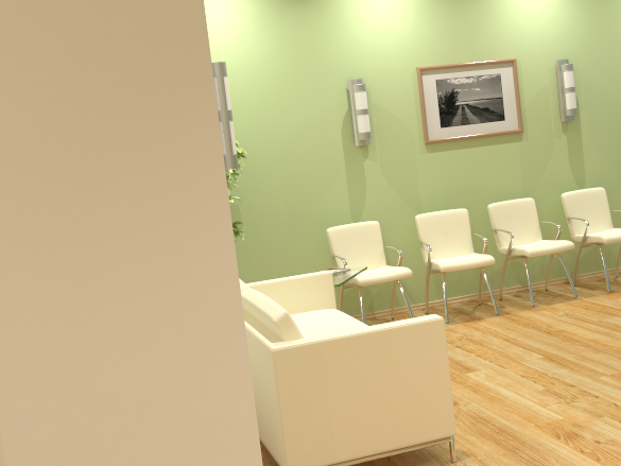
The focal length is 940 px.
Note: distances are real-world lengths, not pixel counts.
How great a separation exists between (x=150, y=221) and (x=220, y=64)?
86 centimetres

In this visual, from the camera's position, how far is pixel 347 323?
5.85 metres

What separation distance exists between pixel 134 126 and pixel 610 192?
6347 mm

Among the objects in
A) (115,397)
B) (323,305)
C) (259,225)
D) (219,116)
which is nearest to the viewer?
(115,397)

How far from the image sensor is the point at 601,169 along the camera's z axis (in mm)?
8920

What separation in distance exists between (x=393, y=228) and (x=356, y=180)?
55 cm

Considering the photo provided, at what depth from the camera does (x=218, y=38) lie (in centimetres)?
789

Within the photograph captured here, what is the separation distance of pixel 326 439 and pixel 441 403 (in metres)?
0.60

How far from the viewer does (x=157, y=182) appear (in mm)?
3783

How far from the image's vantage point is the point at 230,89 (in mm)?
7944

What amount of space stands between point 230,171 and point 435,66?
90.9 inches

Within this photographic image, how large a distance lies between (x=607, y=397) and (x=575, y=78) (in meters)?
4.27

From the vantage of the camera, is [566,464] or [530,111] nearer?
[566,464]

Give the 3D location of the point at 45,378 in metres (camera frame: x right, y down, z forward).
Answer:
(-1.01, 0.56, 3.73)

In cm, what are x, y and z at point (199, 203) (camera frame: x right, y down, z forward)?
(-44, -12, 383)

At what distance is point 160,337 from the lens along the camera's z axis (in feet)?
12.6

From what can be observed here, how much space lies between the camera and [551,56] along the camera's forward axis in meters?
8.70

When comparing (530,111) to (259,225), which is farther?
(530,111)

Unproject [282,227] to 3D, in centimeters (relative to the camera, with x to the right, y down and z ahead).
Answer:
(-23, -5, 815)

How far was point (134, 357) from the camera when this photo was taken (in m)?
3.81

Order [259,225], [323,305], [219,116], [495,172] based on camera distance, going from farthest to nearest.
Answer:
[495,172] → [259,225] → [323,305] → [219,116]

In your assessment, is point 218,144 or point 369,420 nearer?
point 218,144

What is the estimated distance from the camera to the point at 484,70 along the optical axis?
8.53m
